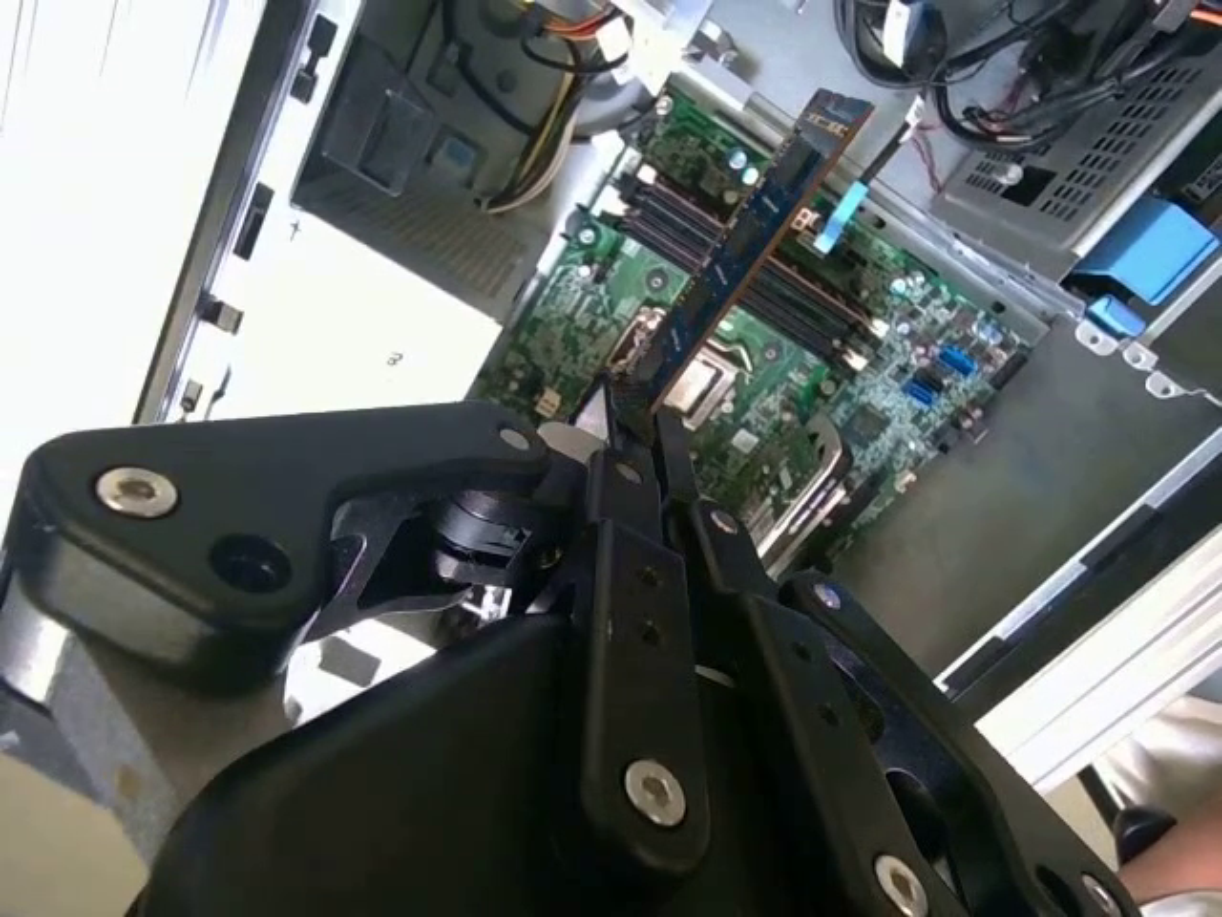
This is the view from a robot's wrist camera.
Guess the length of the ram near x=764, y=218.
7.1 cm.
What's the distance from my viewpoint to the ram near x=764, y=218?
15.5 cm.
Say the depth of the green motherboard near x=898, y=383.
42.2 cm.
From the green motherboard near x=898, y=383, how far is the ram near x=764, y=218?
29.6 cm.
